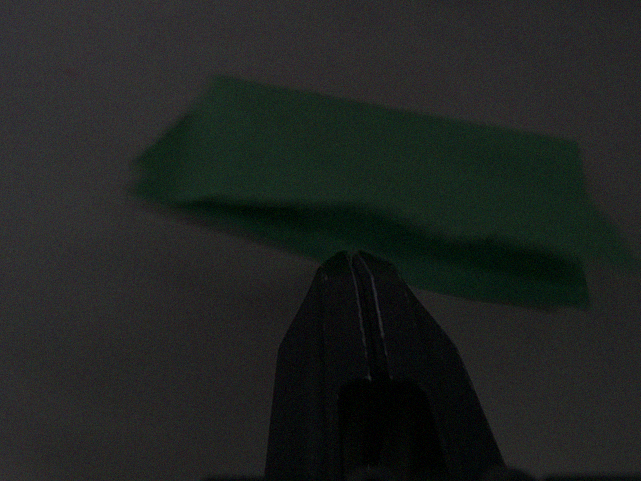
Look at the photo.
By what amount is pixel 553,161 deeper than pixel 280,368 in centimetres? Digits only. 8.5
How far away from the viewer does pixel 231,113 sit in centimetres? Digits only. 15.9
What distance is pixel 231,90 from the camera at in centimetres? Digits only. 17.4
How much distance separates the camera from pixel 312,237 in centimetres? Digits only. 12.4
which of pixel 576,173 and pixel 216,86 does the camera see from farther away pixel 216,86
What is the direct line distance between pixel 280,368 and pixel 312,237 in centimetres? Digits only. 6.5
